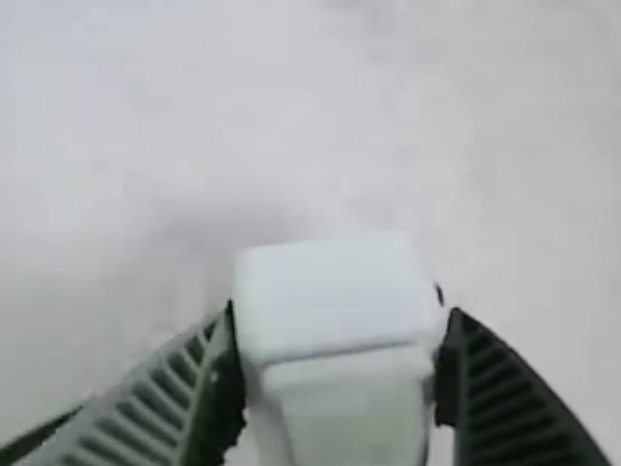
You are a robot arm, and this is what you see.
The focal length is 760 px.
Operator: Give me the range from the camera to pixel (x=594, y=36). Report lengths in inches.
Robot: Approximately 5.6 inches
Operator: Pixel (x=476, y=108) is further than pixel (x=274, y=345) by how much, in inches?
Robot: Approximately 1.6 inches
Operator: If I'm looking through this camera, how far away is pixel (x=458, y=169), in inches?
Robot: Approximately 6.1 inches
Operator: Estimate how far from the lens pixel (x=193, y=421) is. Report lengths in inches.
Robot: Approximately 4.0 inches
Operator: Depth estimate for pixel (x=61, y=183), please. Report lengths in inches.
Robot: Approximately 6.3 inches
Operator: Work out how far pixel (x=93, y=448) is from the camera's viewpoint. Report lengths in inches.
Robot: Approximately 3.7 inches
